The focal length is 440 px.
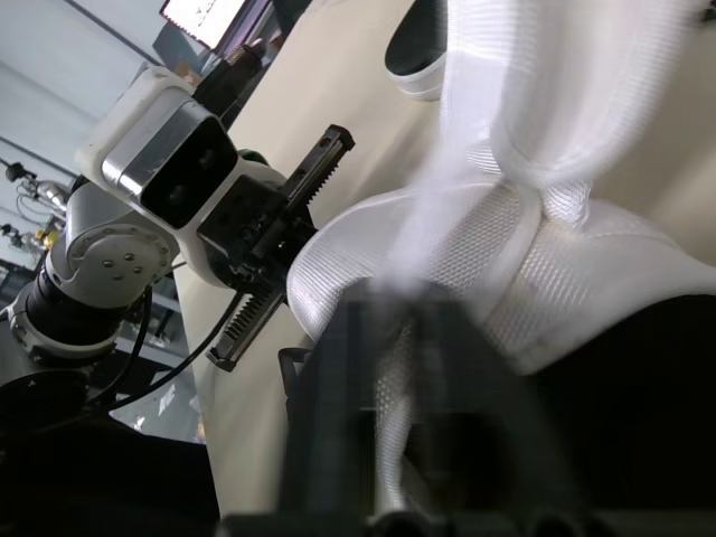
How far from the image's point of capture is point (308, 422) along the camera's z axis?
6.8 cm

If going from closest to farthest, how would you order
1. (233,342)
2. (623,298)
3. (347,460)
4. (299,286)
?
(347,460), (623,298), (299,286), (233,342)

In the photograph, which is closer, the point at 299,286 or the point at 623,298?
the point at 623,298

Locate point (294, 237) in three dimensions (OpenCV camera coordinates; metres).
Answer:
(-0.029, -0.015, 0.198)

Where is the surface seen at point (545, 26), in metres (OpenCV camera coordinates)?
(0.041, -0.054, 0.096)

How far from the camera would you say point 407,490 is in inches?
3.11

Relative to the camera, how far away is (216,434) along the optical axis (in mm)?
292

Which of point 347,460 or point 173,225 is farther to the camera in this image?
point 173,225

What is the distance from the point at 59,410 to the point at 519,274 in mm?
324

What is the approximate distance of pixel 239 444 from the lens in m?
0.266

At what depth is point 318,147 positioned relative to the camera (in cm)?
20.2

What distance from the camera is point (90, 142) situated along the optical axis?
149 millimetres

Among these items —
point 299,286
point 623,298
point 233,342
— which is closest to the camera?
point 623,298

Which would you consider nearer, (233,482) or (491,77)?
(491,77)

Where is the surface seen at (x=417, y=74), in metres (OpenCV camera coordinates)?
(0.034, -0.113, 0.252)

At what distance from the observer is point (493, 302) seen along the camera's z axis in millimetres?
106

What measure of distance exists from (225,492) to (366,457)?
0.770 ft

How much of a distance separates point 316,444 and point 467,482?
24mm

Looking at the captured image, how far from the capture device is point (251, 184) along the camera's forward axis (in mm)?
194

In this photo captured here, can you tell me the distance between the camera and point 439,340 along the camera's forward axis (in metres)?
0.078

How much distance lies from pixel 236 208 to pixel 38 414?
22.5 cm

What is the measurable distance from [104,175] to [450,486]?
14.9 cm
